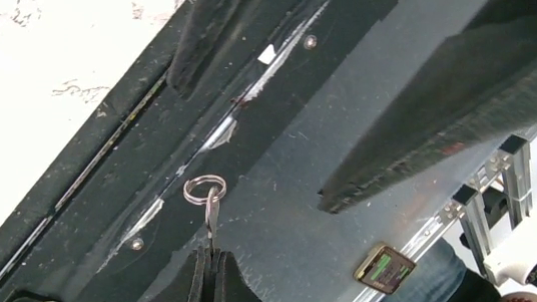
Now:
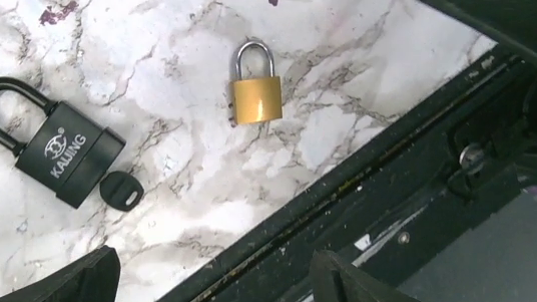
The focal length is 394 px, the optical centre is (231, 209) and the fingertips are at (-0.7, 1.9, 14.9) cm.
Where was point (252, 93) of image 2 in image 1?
out of view
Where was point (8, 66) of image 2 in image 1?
out of view
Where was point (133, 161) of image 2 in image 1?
out of view
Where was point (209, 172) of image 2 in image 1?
out of view
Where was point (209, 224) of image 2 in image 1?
[82, 61]
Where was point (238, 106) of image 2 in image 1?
out of view
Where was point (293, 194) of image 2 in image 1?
[174, 6]
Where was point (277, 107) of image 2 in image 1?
out of view
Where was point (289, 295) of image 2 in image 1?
[198, 129]
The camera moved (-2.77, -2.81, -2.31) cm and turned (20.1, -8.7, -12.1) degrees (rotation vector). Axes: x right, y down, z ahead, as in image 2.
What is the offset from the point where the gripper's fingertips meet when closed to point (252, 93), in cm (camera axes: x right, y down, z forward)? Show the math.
Match in image 1: out of view, so can't triangulate
Estimated depth ~ 28.3 cm
Right of the camera = (x - centre x) * depth / focal length = (252 - 231) * 28.3 / 394 = 1.5 cm
Down from the camera = (y - centre y) * depth / focal length = (93 - 209) * 28.3 / 394 = -8.3 cm
From the fingertips = (right, down, depth) - fingertips = (1.5, -8.3, 28.3) - (-0.7, 1.9, 14.9) = (2.2, -10.2, 13.4) cm
Between the fingers? no
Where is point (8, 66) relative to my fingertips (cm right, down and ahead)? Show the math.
Match in image 1: out of view, so can't triangulate
Estimated depth ~ 24.6 cm
Right of the camera ~ -14.1 cm
Down from the camera ~ -9.0 cm
From the fingertips = (right, down, depth) - fingertips = (-14.1, -9.0, 24.6) - (-0.7, 1.9, 14.9) = (-13.4, -10.9, 9.7) cm
Between the fingers? no
